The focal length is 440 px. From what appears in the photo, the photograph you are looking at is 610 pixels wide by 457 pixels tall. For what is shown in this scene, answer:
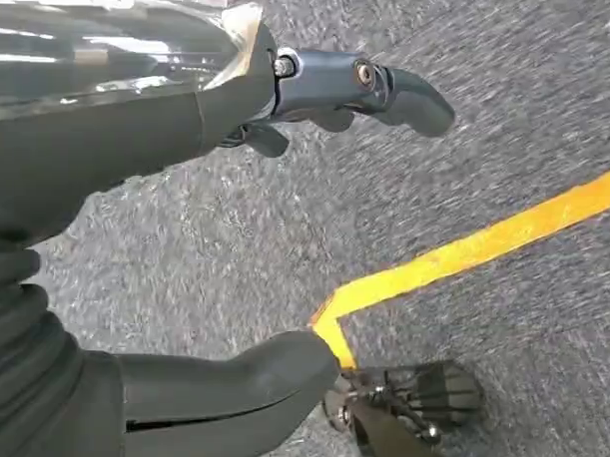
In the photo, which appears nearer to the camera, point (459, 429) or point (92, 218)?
point (459, 429)

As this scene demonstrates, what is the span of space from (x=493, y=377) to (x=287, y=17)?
0.64 meters

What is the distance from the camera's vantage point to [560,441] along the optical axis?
20.58 inches

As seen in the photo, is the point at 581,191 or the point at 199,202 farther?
the point at 199,202

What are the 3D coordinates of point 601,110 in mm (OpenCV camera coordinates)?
(391, -156, 538)

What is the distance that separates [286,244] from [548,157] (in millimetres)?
399

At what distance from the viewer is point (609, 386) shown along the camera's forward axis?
0.51 m

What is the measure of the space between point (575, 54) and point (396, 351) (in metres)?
0.48

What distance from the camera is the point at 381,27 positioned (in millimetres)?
661

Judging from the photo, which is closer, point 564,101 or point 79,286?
point 564,101

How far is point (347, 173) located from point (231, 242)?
0.22 m

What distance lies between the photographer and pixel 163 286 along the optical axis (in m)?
0.76

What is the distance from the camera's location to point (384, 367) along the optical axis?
0.60m

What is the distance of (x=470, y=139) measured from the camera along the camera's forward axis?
59.8 centimetres

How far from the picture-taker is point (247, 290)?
27.75 inches

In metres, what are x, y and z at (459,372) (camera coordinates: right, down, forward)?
(0.205, 0.191, 0.556)

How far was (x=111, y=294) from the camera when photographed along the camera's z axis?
2.637 feet

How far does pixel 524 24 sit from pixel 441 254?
34.5 centimetres

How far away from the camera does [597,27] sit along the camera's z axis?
548 millimetres

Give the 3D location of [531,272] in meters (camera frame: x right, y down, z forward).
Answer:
(0.302, 0.059, 0.553)

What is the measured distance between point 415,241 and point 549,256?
17.7cm
